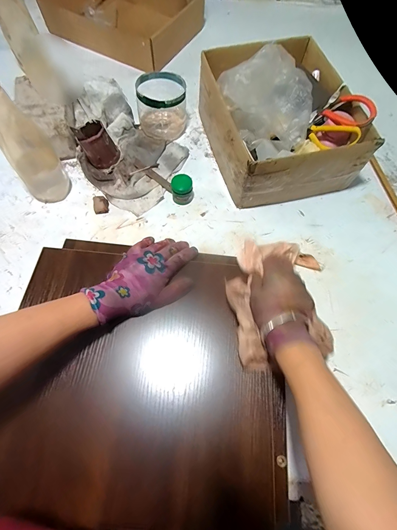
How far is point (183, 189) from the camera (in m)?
0.51
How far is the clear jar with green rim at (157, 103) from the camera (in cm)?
57.6
